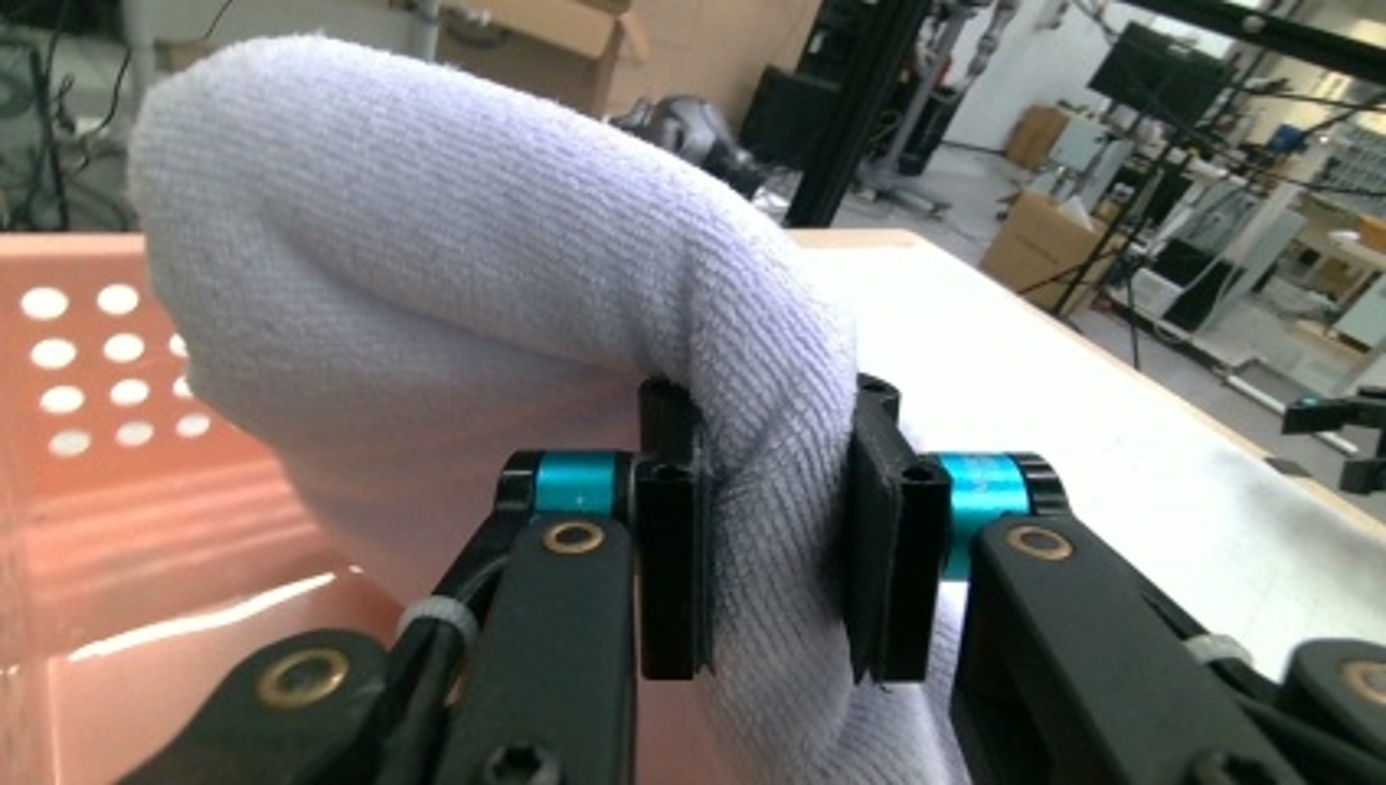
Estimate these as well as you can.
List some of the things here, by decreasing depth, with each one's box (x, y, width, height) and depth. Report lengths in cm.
cardboard box: [1004, 105, 65, 65], 459.7 cm
cardboard box: [1308, 258, 55, 43], 398.4 cm
cardboard box: [608, 0, 212, 128], 314.0 cm
black monitor: [1151, 239, 91, 95], 310.9 cm
black monitor: [739, 65, 98, 105], 308.6 cm
black monitor: [1089, 23, 143, 105], 301.9 cm
cardboard box: [981, 190, 130, 124], 296.7 cm
pink plastic basket: [0, 236, 399, 546], 21.6 cm

